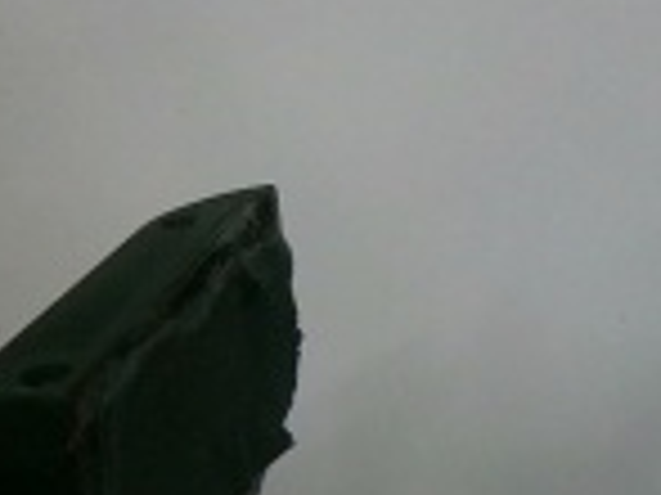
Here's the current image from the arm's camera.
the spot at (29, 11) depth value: 10.4 in.
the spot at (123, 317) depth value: 3.1 in.
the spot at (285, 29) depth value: 9.8 in.
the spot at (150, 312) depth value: 3.2 in.
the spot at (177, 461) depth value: 3.1 in.
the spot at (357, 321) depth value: 7.6 in.
